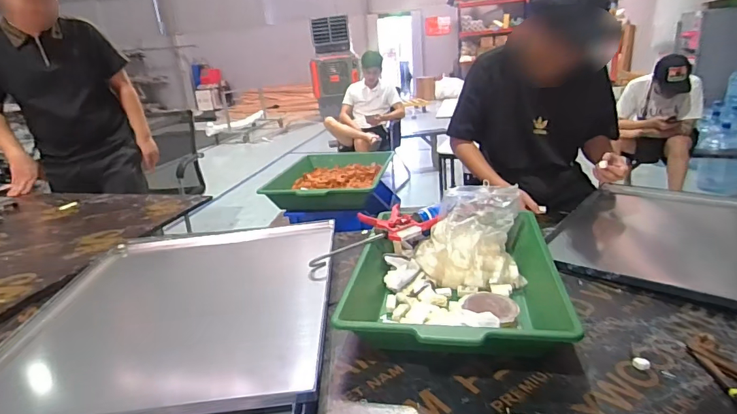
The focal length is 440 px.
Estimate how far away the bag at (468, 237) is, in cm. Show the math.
Endpoints: (414, 257), (511, 257)
Real size: about 21.2 cm
Apparent size = 511 - 414 = 97 px
Distance from the camera = focal length * real size / apparent size = 440 * 21.2 / 97 = 96.2 cm
